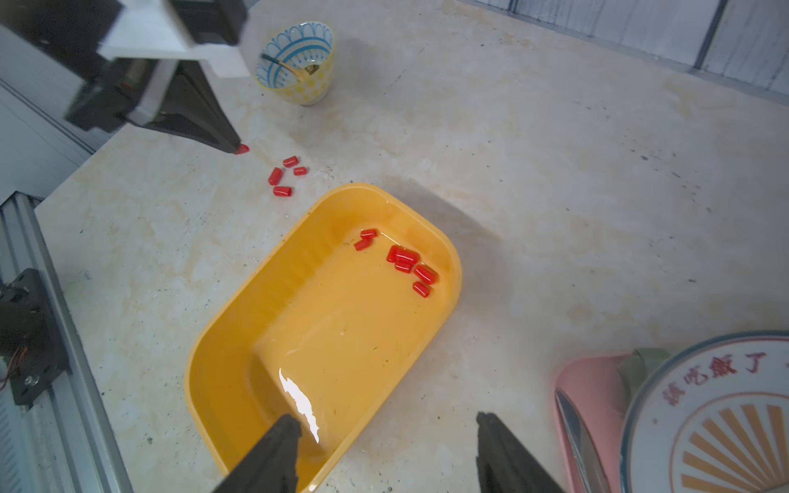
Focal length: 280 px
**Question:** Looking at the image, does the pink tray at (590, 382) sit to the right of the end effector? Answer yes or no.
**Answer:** Yes.

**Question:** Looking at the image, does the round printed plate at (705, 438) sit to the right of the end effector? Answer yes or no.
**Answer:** Yes.

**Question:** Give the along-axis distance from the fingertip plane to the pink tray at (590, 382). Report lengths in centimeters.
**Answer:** 9.9 cm.

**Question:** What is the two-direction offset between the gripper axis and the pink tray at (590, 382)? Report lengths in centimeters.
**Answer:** 16.3 cm right, 9.5 cm down.

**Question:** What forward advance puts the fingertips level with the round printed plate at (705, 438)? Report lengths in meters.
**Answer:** 0.058 m.

